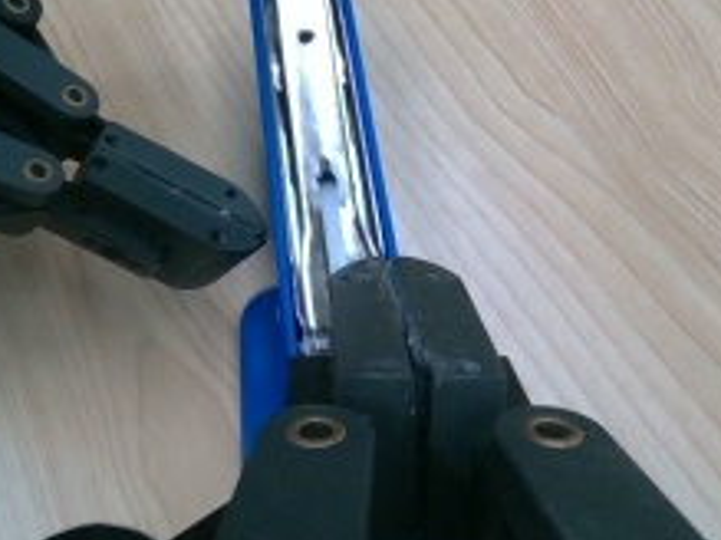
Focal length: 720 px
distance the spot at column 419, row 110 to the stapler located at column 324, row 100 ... 5.1 cm
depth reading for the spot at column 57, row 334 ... 17.7 cm
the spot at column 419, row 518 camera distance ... 8.2 cm
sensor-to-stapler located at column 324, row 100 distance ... 16.5 cm
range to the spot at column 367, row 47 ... 21.9 cm
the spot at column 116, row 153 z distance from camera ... 13.8 cm
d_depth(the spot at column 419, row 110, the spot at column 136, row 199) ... 7.1 cm
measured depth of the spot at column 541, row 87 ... 21.3 cm
